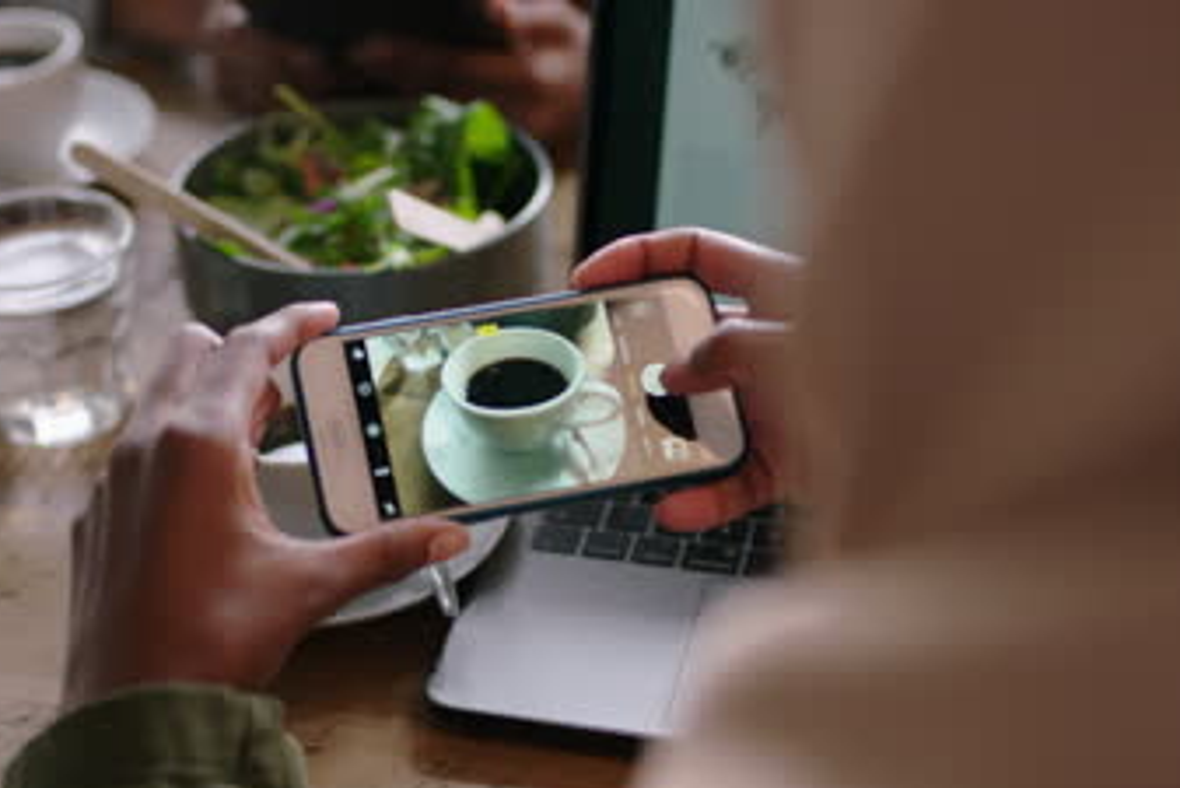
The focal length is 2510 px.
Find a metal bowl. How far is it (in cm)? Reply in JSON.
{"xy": [362, 288], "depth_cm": 104.4}
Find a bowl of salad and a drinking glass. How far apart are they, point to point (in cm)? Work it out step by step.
Bowl of salad: pixel (369, 211), depth ≈ 112.5 cm
Drinking glass: pixel (43, 306), depth ≈ 108.8 cm
Difference across the image ≈ 14.7 cm
Depth difference = 112.5 − 108.8 = 3.7 cm
Total distance = √(difference across the image² + depth difference²) = √(14.7² + 3.7²) = 15.2 cm
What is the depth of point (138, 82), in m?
1.365
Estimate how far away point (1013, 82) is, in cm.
62.0
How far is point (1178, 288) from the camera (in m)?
0.614
